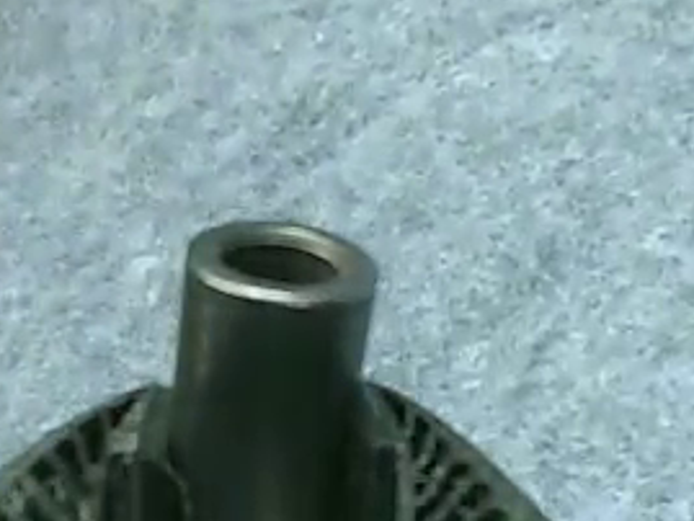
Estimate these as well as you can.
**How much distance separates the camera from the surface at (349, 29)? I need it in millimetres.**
Roughly 213 mm from the viewpoint.

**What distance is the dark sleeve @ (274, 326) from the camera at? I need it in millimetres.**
It's 99 mm away.

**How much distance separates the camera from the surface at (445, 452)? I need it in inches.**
It's roughly 4.3 in from the lens.

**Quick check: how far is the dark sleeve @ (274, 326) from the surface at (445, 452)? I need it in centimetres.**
2.3 cm or so.

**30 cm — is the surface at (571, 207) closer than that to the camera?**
Yes

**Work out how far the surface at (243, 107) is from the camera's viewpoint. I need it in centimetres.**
I'd estimate 21.4 cm.

